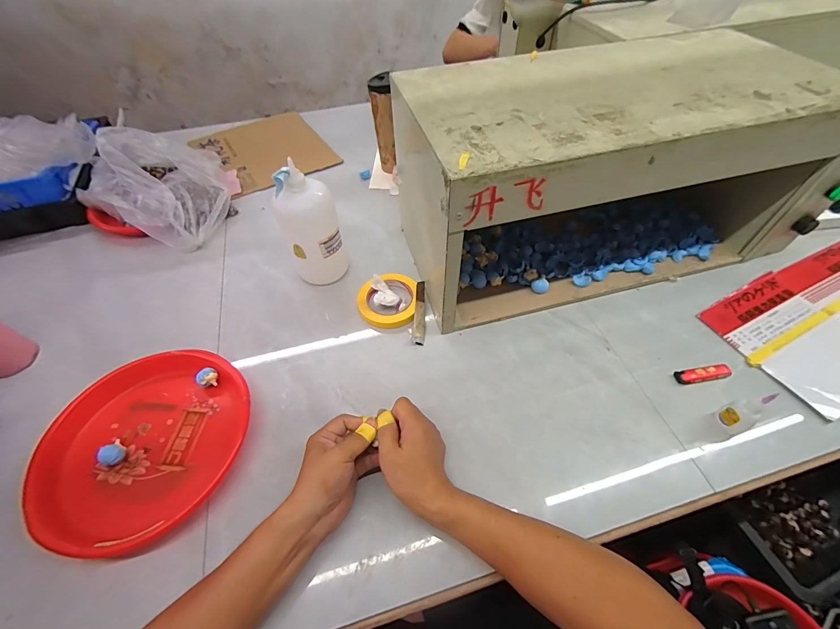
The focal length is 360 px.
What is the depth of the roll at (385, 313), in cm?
61.5
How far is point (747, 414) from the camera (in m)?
0.441
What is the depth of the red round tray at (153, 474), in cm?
48.1
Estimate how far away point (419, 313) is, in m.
0.592
